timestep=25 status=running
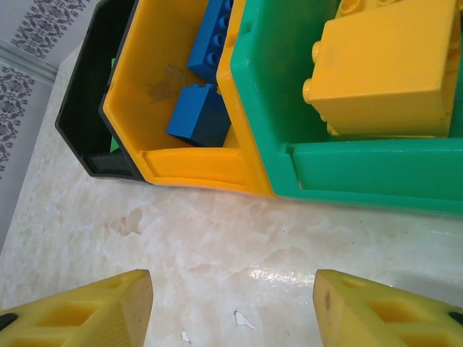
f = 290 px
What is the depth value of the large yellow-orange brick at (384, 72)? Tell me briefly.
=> Close to 8.3 cm.
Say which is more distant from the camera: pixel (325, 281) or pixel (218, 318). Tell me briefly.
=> Looks like pixel (218, 318).
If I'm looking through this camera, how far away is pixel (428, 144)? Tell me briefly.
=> Approximately 9.0 cm.
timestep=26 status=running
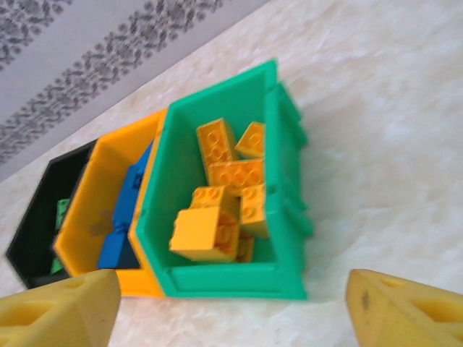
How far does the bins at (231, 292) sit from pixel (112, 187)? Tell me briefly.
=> 21.0 cm or so.
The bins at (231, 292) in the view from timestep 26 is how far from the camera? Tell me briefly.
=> 20.6 cm from the camera.
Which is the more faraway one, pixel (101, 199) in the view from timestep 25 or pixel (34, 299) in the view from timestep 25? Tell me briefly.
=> Pixel (34, 299) in the view from timestep 25 is farther.
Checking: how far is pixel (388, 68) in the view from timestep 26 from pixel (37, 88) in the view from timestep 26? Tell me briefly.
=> About 60.3 cm, straight-line.
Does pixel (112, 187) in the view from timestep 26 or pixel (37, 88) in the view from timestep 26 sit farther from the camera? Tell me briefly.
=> It would be pixel (37, 88) in the view from timestep 26.
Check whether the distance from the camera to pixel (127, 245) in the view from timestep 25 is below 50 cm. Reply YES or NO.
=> YES
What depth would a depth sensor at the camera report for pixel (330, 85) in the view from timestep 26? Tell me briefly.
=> Roughly 29.4 cm from the viewpoint.
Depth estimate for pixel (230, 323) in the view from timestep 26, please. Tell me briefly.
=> Estimated at 23.1 cm.
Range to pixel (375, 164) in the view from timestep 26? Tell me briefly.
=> Roughly 22.9 cm from the viewpoint.
